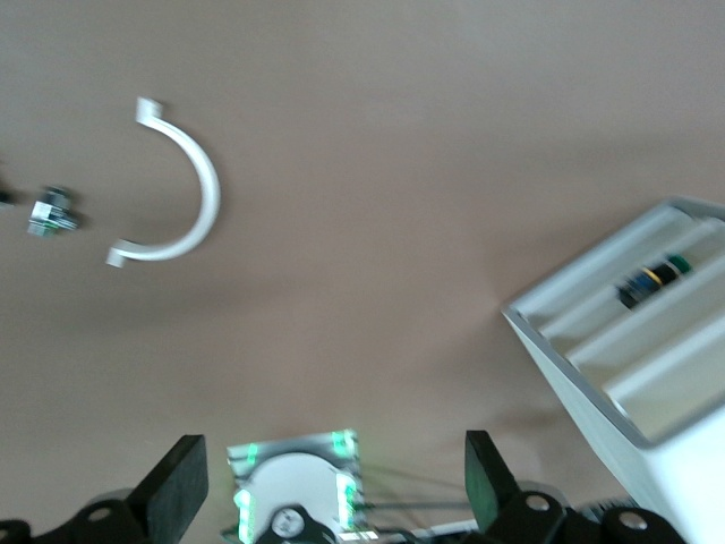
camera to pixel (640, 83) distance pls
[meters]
0.527
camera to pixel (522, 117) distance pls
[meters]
0.525
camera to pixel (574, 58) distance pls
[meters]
0.506
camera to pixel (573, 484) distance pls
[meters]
0.798
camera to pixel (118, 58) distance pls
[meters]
0.446
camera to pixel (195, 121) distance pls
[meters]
0.479
